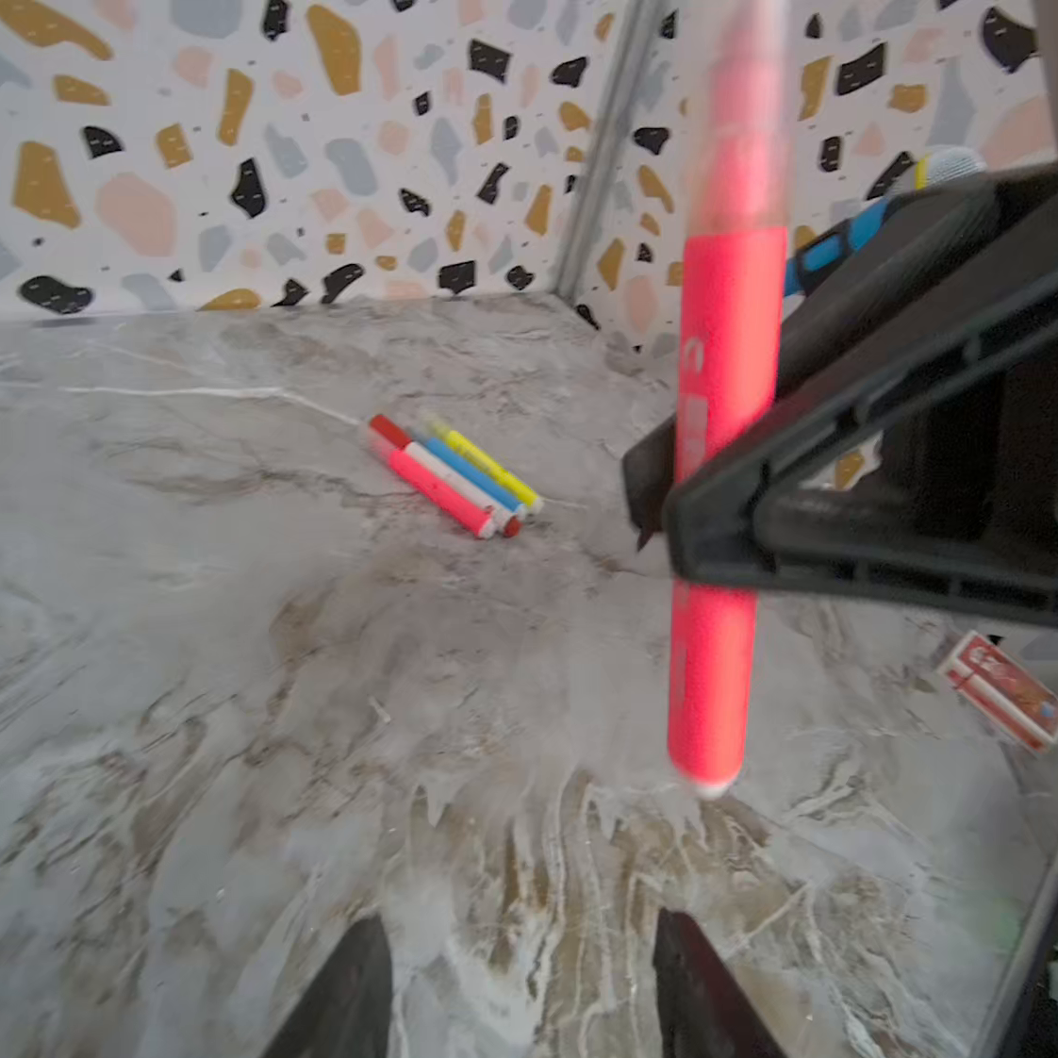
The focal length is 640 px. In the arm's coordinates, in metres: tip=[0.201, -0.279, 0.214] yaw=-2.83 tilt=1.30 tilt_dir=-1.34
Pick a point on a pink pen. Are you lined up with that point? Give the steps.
Pink pen: pixel (725, 393)
Where the gripper would land if it went straight down: below the picture
Offset right in the picture ≈ 0.014 m
Offset up in the picture ≈ 0.059 m
Picture right, in the arm's axes = (cos(yaw), sin(yaw)) = (cos(-2.83), sin(-2.83)) = (-0.952, -0.307)
Picture up, in the arm's axes = (-sin(yaw), cos(yaw)) = (0.307, -0.952)
Move = offset right × picture right + offset up × picture up = 0.014 × (-0.952, -0.307) + 0.059 × (0.307, -0.952) = (0.005, -0.060) m
New position = tip + move = (0.201, -0.279) + (0.005, -0.060) = (0.206, -0.339) m
Distance to move = √(0.005² + (-0.060)²) = 0.060 m
Lined up (within 0.02 m)? 0.060 ≥ 0.02, so no
